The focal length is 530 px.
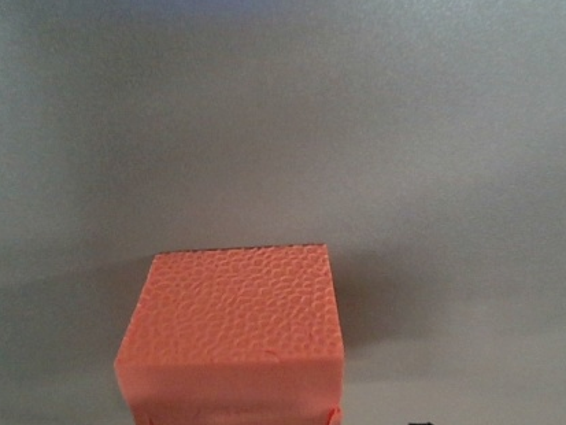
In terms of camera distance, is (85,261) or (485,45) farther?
(85,261)

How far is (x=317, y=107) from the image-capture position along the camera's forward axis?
0.17 meters

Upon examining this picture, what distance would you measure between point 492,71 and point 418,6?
0.03m

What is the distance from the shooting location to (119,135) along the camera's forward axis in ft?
0.56

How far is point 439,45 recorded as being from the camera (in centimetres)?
15.8

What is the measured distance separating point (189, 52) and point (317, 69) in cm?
3.8

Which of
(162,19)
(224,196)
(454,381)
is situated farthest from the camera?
(454,381)

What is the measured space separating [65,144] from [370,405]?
155mm

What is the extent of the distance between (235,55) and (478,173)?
0.284ft

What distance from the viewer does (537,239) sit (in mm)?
184

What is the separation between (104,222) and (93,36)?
0.06 metres

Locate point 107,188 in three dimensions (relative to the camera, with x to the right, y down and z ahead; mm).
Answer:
(-59, -8, 178)

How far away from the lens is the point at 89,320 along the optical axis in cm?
20.1

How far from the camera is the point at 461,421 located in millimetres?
221

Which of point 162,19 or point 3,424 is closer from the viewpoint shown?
point 162,19

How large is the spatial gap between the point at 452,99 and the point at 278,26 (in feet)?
0.19

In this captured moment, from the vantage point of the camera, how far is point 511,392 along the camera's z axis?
0.701 feet

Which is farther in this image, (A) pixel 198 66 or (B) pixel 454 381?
(B) pixel 454 381

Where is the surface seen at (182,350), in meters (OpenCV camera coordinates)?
(-0.027, 0.038, 0.144)

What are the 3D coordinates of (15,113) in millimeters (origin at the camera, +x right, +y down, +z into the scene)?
(-84, -31, 168)

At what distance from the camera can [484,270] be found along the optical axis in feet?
0.62

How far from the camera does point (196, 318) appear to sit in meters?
0.16

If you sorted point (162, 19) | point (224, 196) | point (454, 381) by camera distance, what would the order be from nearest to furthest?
point (162, 19), point (224, 196), point (454, 381)
